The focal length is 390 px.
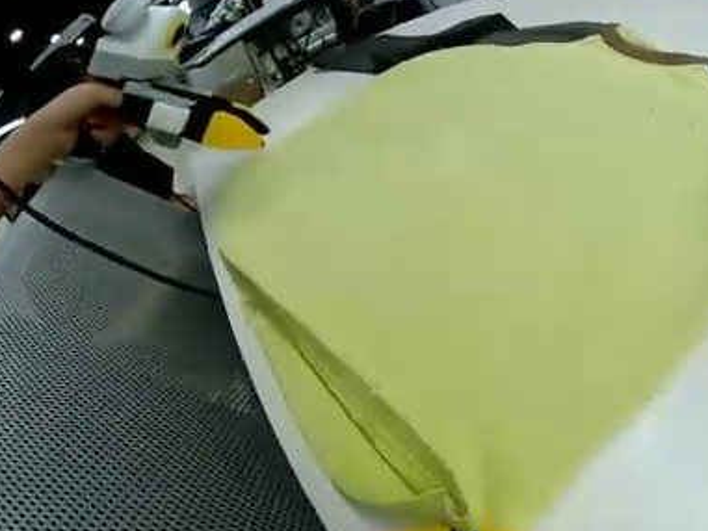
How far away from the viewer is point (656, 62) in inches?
9.21

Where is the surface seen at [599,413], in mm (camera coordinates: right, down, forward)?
(80, 47, 104)

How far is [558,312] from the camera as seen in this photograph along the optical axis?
134mm

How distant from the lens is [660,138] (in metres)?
0.17

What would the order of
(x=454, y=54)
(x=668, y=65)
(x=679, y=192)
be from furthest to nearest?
(x=454, y=54)
(x=668, y=65)
(x=679, y=192)

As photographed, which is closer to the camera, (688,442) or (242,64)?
(688,442)

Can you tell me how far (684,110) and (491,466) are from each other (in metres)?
0.26

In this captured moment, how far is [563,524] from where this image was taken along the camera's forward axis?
3.49 inches

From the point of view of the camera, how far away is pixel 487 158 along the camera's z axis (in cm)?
21.7

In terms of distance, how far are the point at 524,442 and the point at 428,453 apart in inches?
1.33

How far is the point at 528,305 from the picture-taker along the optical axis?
0.466 feet

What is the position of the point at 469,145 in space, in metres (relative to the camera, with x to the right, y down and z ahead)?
(0.068, -0.078, 0.234)

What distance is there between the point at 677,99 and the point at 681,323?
0.20 meters

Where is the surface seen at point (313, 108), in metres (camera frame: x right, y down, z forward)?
(-0.054, -0.178, 0.420)

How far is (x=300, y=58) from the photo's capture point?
155.84 inches

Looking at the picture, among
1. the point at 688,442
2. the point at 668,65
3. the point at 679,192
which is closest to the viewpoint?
the point at 688,442

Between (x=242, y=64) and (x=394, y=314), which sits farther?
(x=242, y=64)

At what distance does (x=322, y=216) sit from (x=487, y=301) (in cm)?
13.2

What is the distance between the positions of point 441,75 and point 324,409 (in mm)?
310

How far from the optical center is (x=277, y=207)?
0.29 metres

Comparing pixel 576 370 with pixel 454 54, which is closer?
pixel 576 370

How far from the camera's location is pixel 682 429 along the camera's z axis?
87mm

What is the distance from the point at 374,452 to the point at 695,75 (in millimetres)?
355
